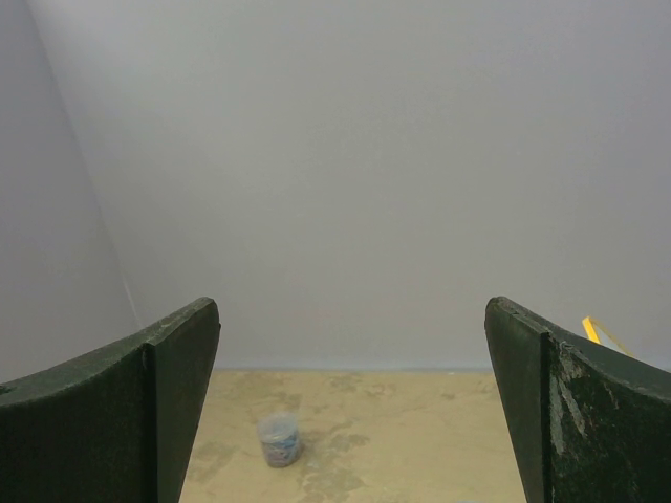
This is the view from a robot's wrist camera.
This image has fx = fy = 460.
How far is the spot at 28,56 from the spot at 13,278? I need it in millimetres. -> Approx. 428 mm
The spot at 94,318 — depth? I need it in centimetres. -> Approx. 99.1 cm
